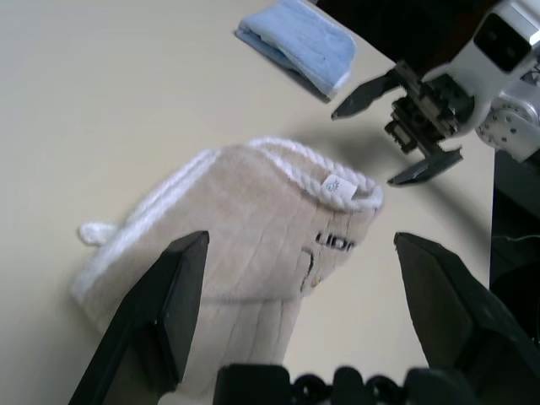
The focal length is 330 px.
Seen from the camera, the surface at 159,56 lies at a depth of 34.8 cm.
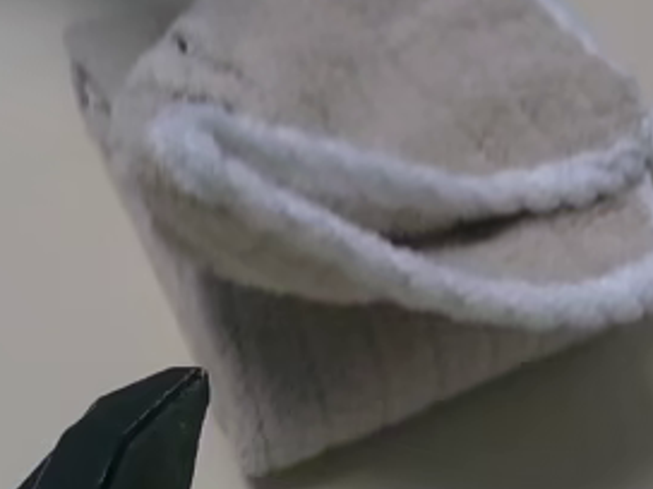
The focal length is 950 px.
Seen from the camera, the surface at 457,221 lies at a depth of 18.8 cm.
